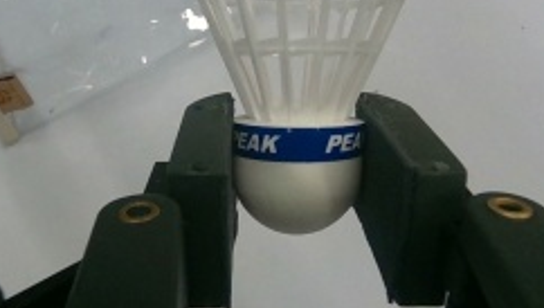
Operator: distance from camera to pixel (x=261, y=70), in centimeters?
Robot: roughly 9.2 cm
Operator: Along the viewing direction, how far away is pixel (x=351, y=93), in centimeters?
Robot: roughly 9.6 cm
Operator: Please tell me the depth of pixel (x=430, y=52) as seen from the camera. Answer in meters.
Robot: roughly 0.319 m
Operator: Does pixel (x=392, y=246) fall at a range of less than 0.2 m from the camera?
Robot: yep
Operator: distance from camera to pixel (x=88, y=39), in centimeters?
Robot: roughly 31.9 cm
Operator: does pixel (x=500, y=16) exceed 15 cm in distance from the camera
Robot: yep
